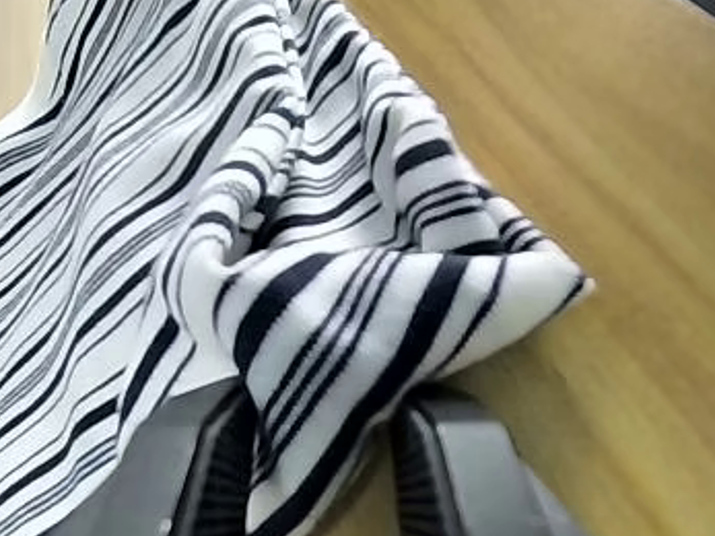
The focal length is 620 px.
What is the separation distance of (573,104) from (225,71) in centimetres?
7.6

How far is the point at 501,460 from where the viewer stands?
65 millimetres

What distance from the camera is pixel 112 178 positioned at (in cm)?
15.4

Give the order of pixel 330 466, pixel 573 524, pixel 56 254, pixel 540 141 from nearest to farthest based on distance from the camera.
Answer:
pixel 573 524 → pixel 330 466 → pixel 540 141 → pixel 56 254

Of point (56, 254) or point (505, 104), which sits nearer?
point (505, 104)

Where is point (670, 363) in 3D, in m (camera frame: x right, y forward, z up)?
(0.038, 0.079, -0.012)

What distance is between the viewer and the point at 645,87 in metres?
0.098

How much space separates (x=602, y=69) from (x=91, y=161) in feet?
0.430

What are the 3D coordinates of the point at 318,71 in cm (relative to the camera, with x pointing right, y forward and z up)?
(-0.8, 12.7, 3.9)

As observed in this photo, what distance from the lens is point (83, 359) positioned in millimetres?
131

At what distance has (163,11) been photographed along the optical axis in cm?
16.4

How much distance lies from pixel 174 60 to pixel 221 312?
9.3 centimetres

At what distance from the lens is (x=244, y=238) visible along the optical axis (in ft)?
0.328

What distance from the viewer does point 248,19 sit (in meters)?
0.143

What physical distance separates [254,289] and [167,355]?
0.103ft

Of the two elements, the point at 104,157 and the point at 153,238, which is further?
the point at 104,157

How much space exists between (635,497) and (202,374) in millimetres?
63

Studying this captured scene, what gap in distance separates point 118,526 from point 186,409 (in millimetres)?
20

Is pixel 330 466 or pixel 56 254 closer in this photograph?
pixel 330 466

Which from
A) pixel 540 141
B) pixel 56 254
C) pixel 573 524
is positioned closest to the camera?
pixel 573 524

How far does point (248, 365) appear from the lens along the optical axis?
0.085m

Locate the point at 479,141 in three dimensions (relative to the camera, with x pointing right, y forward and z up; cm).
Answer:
(2.1, 11.2, 2.2)

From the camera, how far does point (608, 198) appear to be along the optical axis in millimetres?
93
